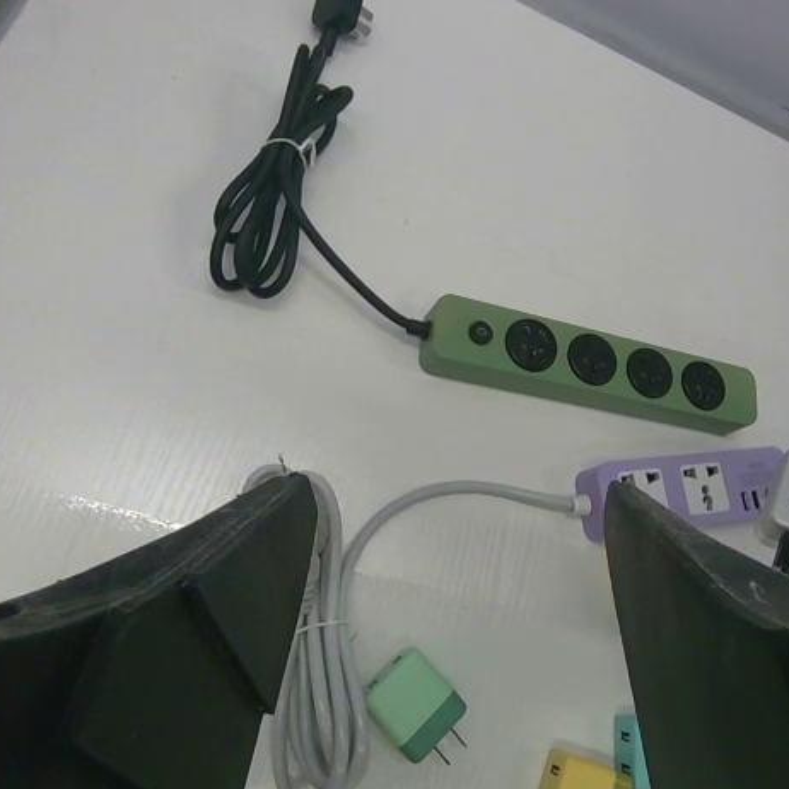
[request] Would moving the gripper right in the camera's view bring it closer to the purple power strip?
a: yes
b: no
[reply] a
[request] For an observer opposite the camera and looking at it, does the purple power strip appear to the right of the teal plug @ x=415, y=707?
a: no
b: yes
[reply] a
